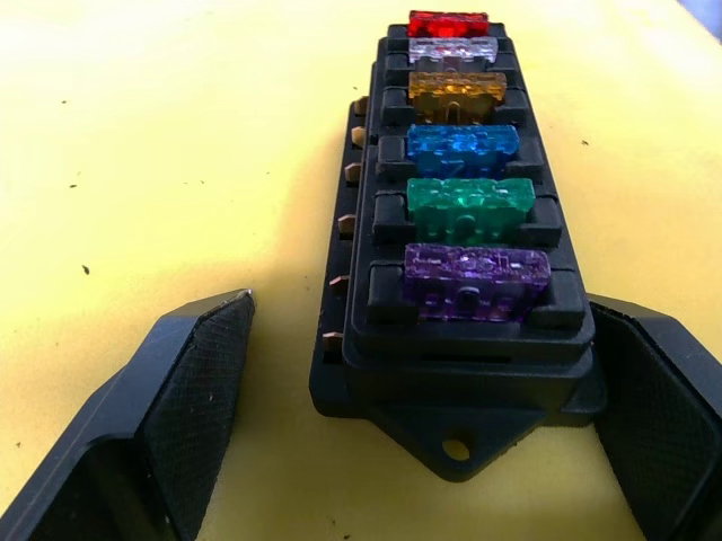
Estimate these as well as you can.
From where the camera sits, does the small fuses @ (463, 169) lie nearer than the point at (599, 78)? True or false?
true
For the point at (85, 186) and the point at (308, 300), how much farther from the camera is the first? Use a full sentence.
The additional distance from the camera to the point at (85, 186), beyond the point at (308, 300), is 26 mm.
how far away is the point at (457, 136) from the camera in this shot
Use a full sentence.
Measured from the camera, the point at (457, 136) is 96 mm away.
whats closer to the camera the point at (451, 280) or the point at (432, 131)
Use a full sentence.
Comparing how far the point at (451, 280) and the point at (432, 131) are from the camera, the nearer is the point at (451, 280).
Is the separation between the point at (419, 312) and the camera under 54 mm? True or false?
false
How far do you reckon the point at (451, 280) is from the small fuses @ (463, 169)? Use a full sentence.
Measured in 3D, the distance from the point at (451, 280) to the small fuses @ (463, 169) is 36 mm.
